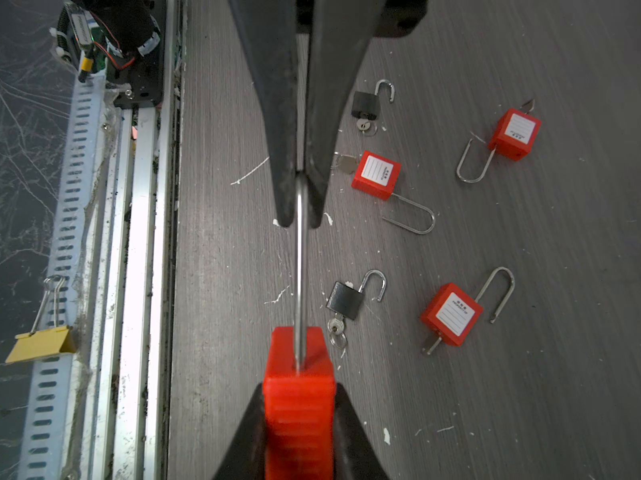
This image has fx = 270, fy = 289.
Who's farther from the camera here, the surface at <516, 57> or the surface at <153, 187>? My answer is the surface at <516, 57>.
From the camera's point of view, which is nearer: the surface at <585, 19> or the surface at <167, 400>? The surface at <167, 400>.
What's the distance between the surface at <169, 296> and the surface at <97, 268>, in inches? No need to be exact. 3 in or so.
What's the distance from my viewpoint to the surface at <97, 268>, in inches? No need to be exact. Roughly 11 in from the viewpoint.
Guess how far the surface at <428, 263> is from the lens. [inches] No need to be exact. That's 12 in.
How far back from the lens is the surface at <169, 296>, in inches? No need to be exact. Roughly 11 in.
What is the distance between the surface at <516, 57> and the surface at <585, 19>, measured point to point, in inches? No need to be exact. Best guess: 5 in.
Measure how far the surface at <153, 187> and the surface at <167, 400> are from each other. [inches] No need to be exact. 9 in or so.
